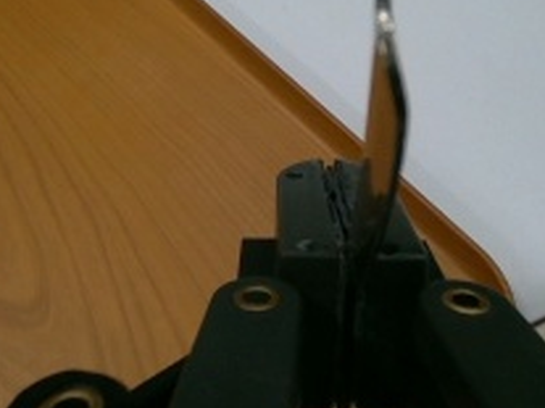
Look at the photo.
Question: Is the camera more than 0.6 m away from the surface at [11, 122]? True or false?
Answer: False.

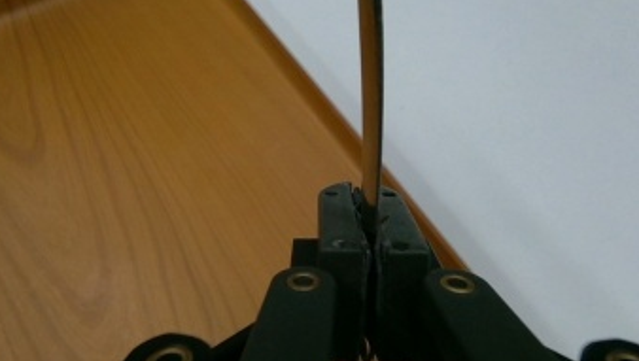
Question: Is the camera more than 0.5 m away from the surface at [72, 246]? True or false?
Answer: False.

